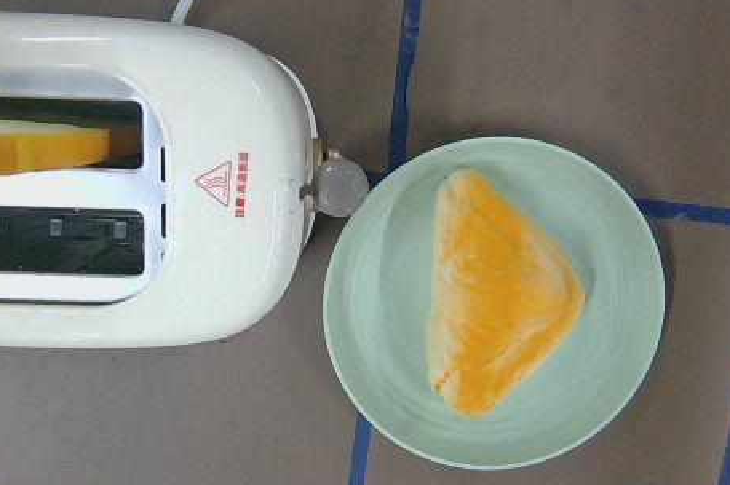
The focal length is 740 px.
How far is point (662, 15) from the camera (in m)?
0.428
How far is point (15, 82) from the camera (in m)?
0.282
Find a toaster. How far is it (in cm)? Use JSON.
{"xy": [170, 243], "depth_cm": 28.6}
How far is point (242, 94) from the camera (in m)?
0.279
